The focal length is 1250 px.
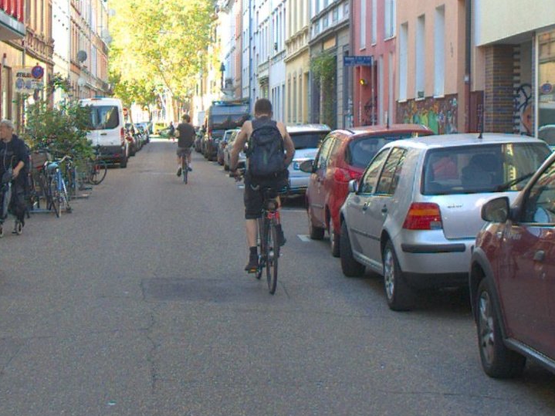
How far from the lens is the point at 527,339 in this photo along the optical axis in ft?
24.9

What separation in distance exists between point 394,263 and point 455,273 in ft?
2.17

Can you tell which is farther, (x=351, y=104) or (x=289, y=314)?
(x=351, y=104)

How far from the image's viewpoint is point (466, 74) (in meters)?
24.8

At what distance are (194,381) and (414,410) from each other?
137 cm

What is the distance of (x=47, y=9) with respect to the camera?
6072 cm

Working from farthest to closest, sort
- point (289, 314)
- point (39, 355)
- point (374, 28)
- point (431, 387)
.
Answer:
1. point (374, 28)
2. point (289, 314)
3. point (39, 355)
4. point (431, 387)

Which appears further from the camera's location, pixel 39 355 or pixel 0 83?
pixel 0 83

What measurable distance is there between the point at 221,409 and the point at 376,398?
1.02 meters

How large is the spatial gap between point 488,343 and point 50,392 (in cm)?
291

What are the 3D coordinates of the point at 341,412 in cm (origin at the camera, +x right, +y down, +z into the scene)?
(35, 107, 700)

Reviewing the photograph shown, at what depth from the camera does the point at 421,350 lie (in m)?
8.99

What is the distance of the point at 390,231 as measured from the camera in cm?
1093

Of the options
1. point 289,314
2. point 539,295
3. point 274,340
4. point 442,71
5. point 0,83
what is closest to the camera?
point 539,295

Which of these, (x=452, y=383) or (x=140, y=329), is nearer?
(x=452, y=383)

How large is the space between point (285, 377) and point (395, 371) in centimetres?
75

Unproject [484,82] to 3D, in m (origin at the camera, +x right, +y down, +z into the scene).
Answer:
(3.82, -2.23, 23.34)

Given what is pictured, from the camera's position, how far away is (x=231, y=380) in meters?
7.71

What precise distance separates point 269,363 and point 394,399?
1.30 m

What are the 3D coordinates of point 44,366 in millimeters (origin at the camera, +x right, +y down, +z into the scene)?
(-1518, 983, 8123)

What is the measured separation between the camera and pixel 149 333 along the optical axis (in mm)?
9340

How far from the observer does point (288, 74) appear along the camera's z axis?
61.3 meters

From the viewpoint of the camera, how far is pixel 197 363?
819cm
